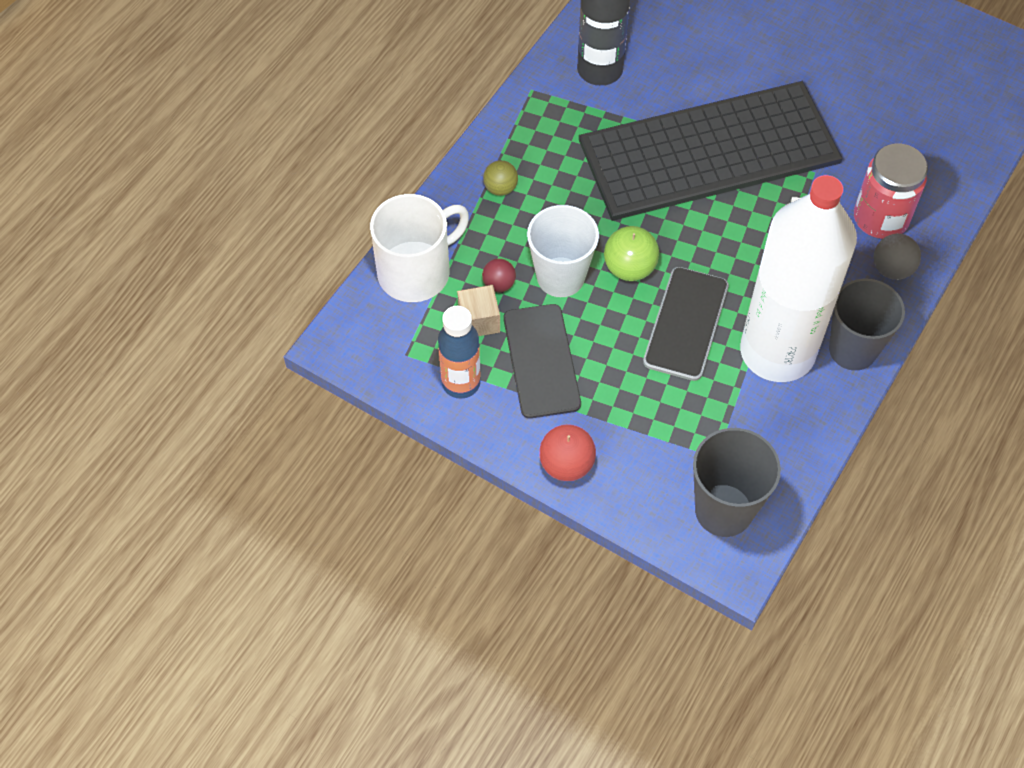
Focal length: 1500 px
[request] The bottle at (798, 283) — depth?
A. 2.81 meters
B. 1.54 meters
C. 0.84 meters
[reply] B
[request] Tell me how far into the scene the jar at (891, 190) sits, measured from the camera.
A. 0.19 meters
B. 1.73 meters
C. 0.39 meters
D. 0.82 meters
[reply] B
[request] distance camera the cup at (733, 479)
A. 2.81 meters
B. 8.29 meters
C. 4.83 meters
D. 1.63 meters
[reply] D
[request] Please tell me the depth of the block at (481, 309) as seen from the camera.
A. 0.78 meters
B. 3.75 meters
C. 1.71 meters
D. 8.20 meters
[reply] C
